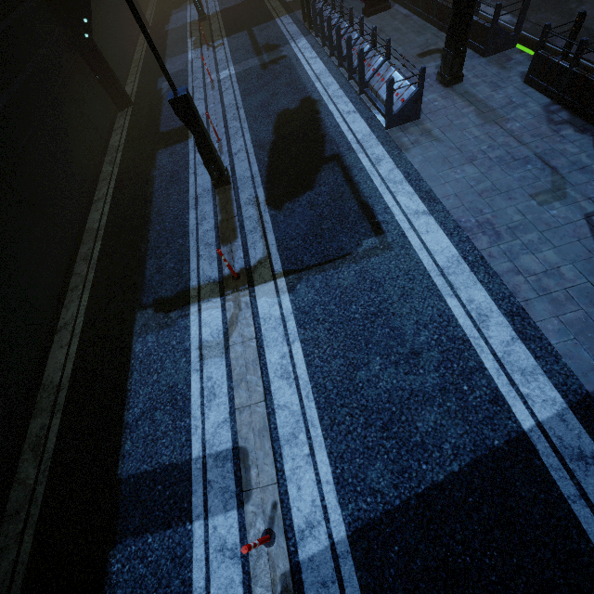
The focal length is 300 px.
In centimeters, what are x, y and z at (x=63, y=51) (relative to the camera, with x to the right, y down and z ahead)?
(-862, -907, 1097)

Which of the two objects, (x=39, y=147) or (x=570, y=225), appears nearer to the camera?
(x=570, y=225)

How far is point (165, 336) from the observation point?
6.44 metres

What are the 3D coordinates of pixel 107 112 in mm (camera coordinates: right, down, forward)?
(-8418, -8171, 13172)

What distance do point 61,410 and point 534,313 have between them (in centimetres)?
906

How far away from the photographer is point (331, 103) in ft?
33.0

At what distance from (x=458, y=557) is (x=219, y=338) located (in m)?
4.97

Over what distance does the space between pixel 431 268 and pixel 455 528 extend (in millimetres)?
4143

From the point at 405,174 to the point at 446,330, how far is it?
434 cm

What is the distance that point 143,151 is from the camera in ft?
36.8

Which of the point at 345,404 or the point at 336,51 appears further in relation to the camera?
the point at 336,51

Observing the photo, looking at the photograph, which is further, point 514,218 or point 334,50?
point 334,50

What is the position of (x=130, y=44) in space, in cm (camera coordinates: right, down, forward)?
(-1039, -1578, 1853)

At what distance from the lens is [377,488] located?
421 centimetres

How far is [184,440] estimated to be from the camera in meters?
5.17

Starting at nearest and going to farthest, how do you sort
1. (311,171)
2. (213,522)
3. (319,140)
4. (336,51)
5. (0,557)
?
(213,522), (0,557), (311,171), (319,140), (336,51)

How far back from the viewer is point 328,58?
1193cm

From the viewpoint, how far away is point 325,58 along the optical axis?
11984 mm

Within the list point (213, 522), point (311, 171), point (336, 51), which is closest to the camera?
point (213, 522)

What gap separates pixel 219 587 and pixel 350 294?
4.91 metres

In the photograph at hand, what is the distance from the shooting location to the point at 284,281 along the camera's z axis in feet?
21.4

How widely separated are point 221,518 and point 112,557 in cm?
176

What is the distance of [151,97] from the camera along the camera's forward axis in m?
13.9
